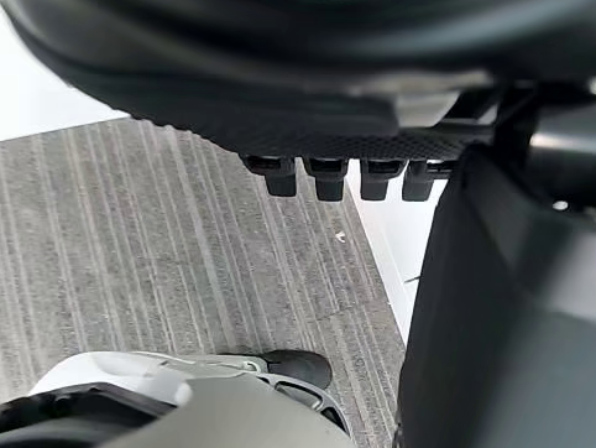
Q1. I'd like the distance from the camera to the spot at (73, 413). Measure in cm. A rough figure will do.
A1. 11 centimeters

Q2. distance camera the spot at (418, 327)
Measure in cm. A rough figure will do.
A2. 6 centimeters

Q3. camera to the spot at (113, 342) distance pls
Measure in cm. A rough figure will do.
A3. 61 centimeters

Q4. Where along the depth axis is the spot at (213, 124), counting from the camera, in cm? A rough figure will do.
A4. 7 centimeters

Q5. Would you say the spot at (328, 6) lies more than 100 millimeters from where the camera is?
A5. No

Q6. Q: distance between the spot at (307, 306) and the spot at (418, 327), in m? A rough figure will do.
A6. 0.59 meters

